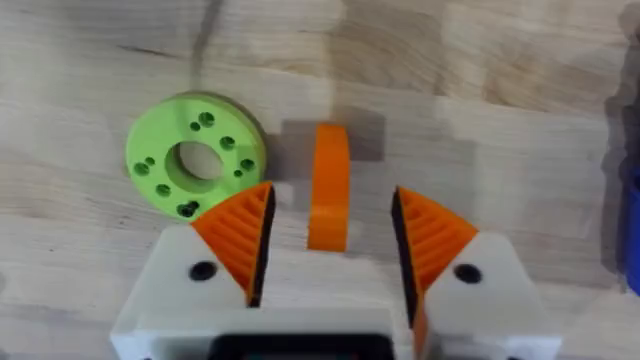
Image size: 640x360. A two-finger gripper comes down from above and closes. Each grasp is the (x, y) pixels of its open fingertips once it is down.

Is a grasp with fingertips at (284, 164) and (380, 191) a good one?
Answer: Yes

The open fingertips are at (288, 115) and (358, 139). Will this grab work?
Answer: No

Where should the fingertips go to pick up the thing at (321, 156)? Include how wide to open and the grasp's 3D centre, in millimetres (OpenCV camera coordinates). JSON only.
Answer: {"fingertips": [[291, 185], [368, 190]], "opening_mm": 42, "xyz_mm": [3, 8, 201]}

